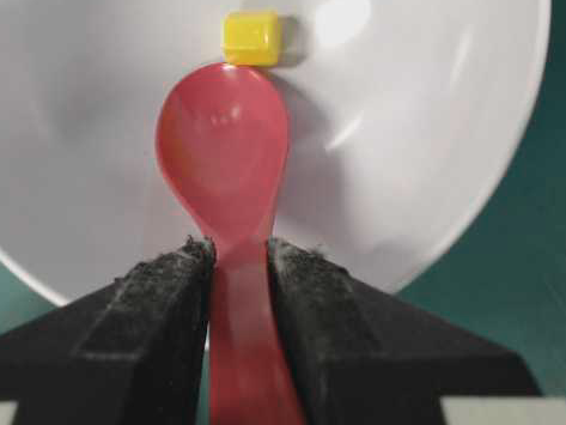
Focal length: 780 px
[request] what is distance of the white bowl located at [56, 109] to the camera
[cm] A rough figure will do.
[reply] Approximately 22 cm.
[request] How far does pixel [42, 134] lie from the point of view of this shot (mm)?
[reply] Approximately 214 mm.
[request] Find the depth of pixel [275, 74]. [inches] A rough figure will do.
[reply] Approximately 9 in.
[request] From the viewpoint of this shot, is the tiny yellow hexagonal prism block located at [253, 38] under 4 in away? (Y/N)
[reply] N.
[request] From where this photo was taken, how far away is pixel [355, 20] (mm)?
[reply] Approximately 224 mm.
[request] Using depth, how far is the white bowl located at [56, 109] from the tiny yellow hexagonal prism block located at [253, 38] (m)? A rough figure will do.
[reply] Approximately 0.06 m.
